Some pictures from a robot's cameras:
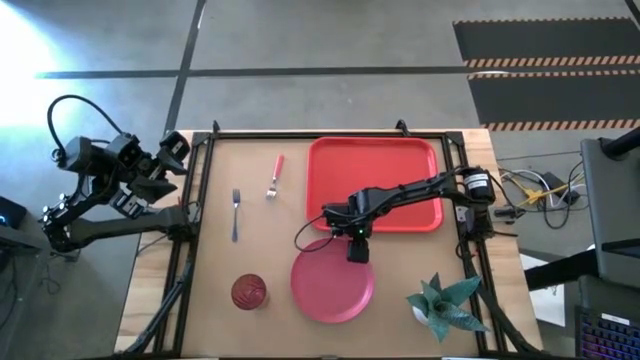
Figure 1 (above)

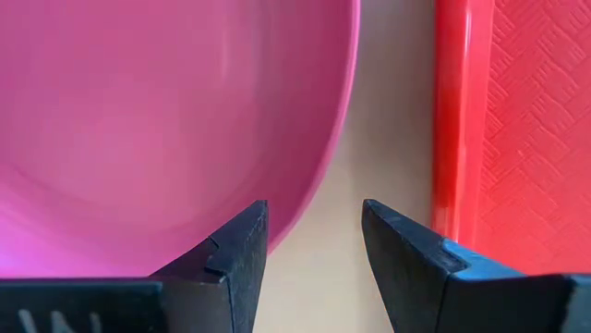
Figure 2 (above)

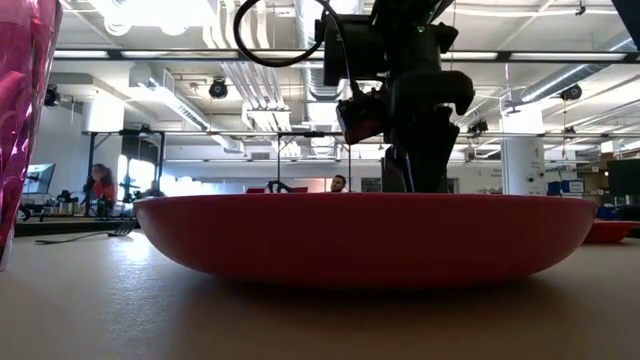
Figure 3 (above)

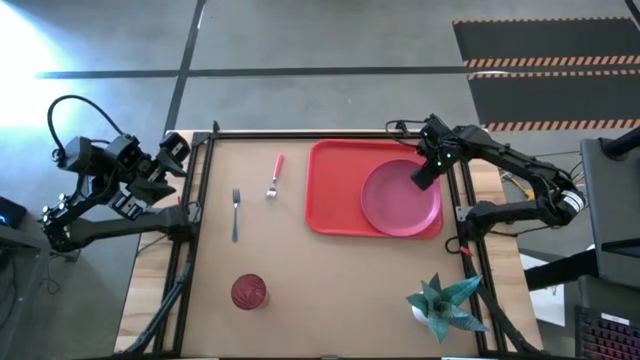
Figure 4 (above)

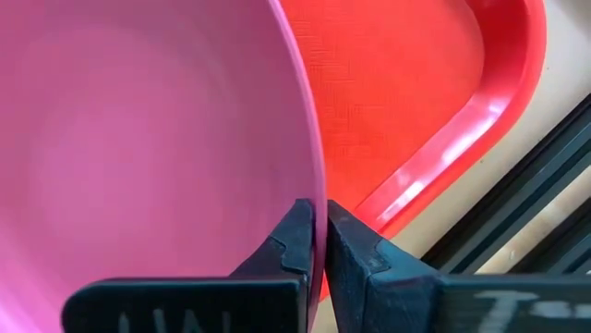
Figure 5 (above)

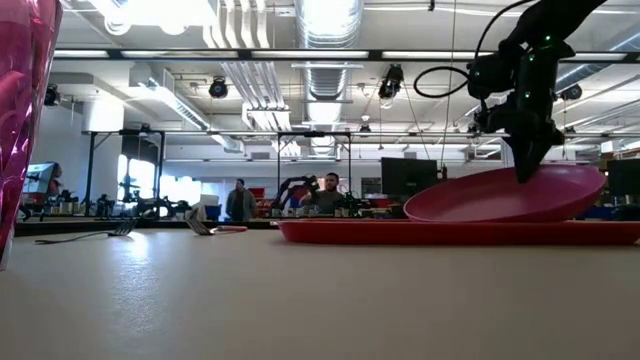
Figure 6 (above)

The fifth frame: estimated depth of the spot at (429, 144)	19.1 cm.
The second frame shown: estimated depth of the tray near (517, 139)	11.5 cm.
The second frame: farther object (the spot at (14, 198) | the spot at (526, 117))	The spot at (14, 198).
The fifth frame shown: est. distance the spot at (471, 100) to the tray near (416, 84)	3.7 cm.
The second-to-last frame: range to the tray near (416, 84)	18.5 cm.
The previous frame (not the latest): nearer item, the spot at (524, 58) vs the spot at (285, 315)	The spot at (285, 315).
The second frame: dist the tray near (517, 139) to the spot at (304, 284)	11.8 cm.
